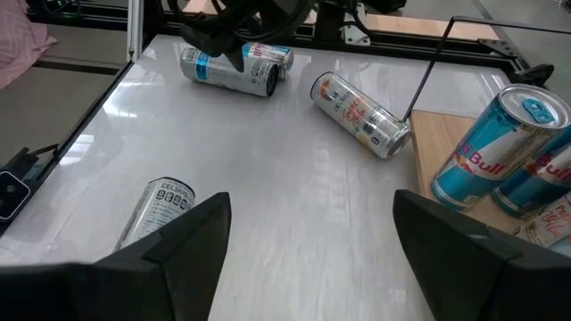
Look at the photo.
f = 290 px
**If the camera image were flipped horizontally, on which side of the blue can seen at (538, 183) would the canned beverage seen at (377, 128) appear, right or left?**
right

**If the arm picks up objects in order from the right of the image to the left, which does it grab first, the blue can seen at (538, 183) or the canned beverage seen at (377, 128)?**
the blue can

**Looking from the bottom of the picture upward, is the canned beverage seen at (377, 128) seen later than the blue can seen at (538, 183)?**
yes

